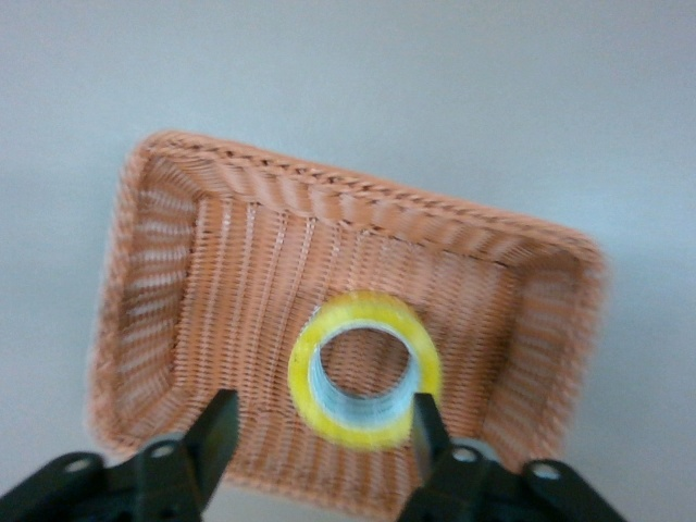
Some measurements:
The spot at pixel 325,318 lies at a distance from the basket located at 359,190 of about 0.093 m.
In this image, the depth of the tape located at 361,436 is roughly 0.311 m.
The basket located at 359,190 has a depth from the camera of 0.291 m.
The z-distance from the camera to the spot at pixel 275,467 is 0.329 m.
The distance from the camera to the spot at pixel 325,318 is 0.302 m.
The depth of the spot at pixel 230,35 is 0.335 m.
